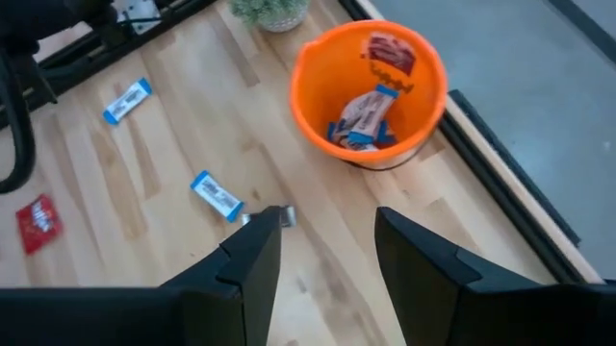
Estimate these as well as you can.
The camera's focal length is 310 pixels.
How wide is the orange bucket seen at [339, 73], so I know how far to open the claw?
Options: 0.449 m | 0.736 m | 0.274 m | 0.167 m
0.167 m
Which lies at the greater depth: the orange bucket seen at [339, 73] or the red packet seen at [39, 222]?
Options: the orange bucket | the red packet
the red packet
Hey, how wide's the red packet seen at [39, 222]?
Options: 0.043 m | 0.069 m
0.069 m
